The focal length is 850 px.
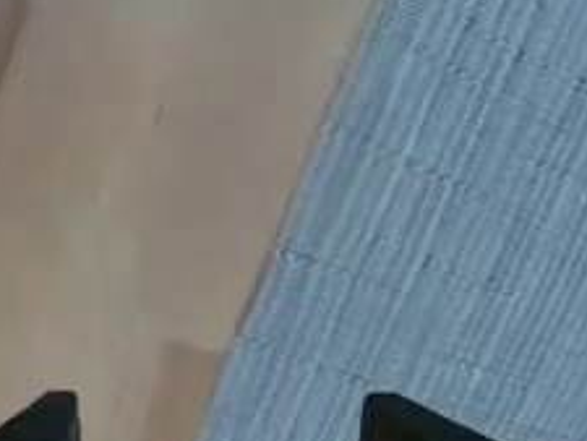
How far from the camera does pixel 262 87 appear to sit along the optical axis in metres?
0.200

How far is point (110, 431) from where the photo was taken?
0.203 m

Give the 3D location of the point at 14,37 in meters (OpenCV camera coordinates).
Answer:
(-0.059, -0.039, 0.174)

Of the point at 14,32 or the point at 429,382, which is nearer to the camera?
the point at 14,32

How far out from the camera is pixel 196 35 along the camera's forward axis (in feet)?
0.627

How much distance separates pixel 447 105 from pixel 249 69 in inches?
2.12

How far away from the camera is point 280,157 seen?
0.206 meters

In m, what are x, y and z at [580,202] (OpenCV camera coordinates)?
(0.076, -0.004, 0.245)

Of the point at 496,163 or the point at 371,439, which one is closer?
the point at 371,439

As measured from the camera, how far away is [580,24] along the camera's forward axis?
0.232 meters

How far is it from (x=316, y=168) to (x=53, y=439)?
13.6 centimetres

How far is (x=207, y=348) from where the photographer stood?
0.209m

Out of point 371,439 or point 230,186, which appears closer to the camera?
point 371,439

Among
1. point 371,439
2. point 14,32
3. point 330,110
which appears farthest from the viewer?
point 330,110

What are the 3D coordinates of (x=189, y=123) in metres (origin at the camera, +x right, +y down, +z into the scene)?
(-0.024, -0.022, 0.195)

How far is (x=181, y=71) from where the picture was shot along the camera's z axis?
0.627 feet

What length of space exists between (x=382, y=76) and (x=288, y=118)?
0.026 metres

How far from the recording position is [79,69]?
0.595ft

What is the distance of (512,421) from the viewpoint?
25.4 cm

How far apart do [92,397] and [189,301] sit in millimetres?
33

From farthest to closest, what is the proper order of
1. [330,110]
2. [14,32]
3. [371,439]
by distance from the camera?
[330,110] > [14,32] > [371,439]

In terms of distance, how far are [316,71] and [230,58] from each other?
0.022 meters
